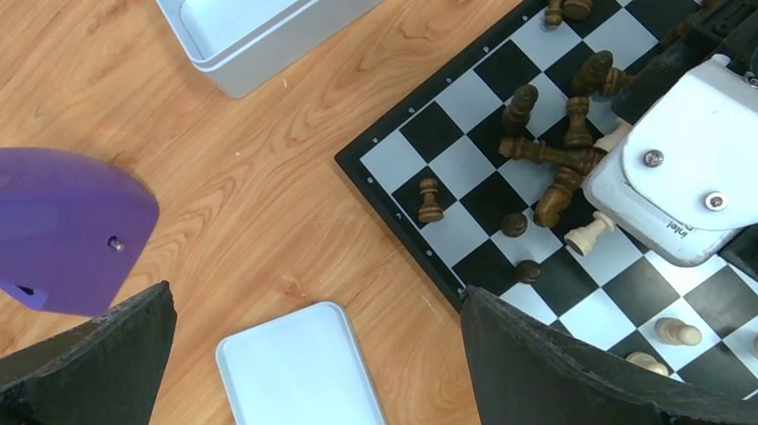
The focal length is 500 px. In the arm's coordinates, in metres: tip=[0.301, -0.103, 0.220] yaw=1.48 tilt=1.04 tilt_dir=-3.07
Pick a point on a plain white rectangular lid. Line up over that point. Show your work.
Plain white rectangular lid: at (315, 418)
Going straight down, the gripper lands at: (394, 300)
Offset right in the image ~ -0.056 m
Offset up in the image ~ -0.083 m
Image right, in the arm's axes = (cos(yaw), sin(yaw)) = (cos(1.48), sin(1.48)) = (0.091, 0.996)
Image up, in the arm's axes = (-sin(yaw), cos(yaw)) = (-0.996, 0.091)
Move = offset right * image right + offset up * image up = -0.056 * (0.091, 0.996) + (-0.083) * (-0.996, 0.091) = (0.078, -0.063) m
Target = tip + move = (0.301, -0.103) + (0.078, -0.063) = (0.379, -0.166) m
Length of the move = sqrt(0.078**2 + (-0.063)**2) = 0.100 m
Already lined up (within 0.02 m)? 0.100 >= 0.02, so no
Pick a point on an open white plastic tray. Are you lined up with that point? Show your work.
Open white plastic tray: at (308, 42)
Going straight down, the gripper lands at: (394, 300)
Offset right in the image ~ -0.058 m
Offset up in the image ~ 0.186 m
Image right, in the arm's axes = (cos(yaw), sin(yaw)) = (cos(1.48), sin(1.48)) = (0.091, 0.996)
Image up, in the arm's axes = (-sin(yaw), cos(yaw)) = (-0.996, 0.091)
Move = offset right * image right + offset up * image up = -0.058 * (0.091, 0.996) + 0.186 * (-0.996, 0.091) = (-0.191, -0.041) m
Target = tip + move = (0.301, -0.103) + (-0.191, -0.041) = (0.110, -0.144) m
Length of the move = sqrt((-0.191)**2 + (-0.041)**2) = 0.195 m
Lined up (within 0.02 m)? 0.195 >= 0.02, so no
